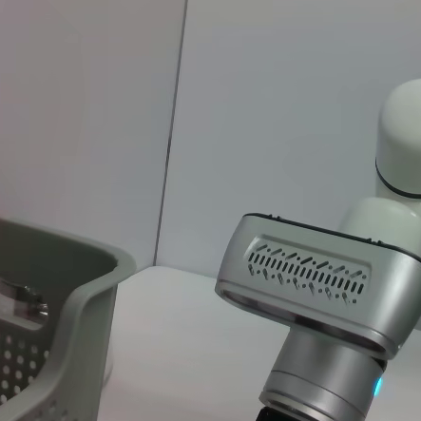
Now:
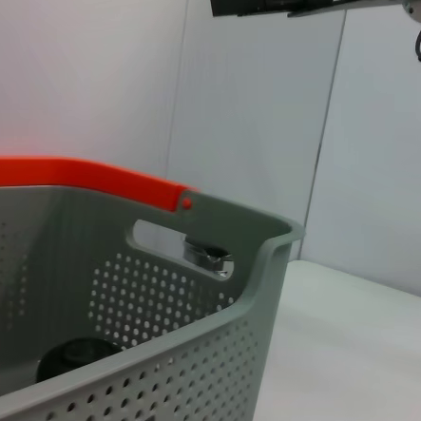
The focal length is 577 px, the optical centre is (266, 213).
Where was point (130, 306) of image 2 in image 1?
out of view
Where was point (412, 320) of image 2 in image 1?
[277, 324]
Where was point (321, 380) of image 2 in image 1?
[178, 416]
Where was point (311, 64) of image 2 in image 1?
[150, 48]
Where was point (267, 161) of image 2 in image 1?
[106, 159]
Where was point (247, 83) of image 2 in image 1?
[72, 70]
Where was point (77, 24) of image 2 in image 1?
out of view
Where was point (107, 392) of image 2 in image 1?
out of view
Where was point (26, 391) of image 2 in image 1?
out of view
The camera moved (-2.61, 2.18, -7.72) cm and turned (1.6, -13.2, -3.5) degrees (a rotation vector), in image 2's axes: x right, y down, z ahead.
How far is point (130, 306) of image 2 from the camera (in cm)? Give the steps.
Same point in image 1: out of view, so can't triangulate
Depth ≈ 50.3 cm
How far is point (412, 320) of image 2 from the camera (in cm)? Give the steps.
Same point in image 1: (277, 324)
Lens distortion: small
Corrected for the turn = (277, 324) rotated by (-1.6, 13.2, 3.5) degrees = (406, 349)
Parallax in y = 349 - 320 = 29 px
Pixels from centre = 349 - 213 = 136 px
Depth = (focal length · move down - pixels from centre · move ahead) / parallax = (577 · 2.18 - 136 · (-7.72)) / 29 = (1257.86 - (-1049.92)) / 29 = 2307.78 / 29 = 79.6 cm
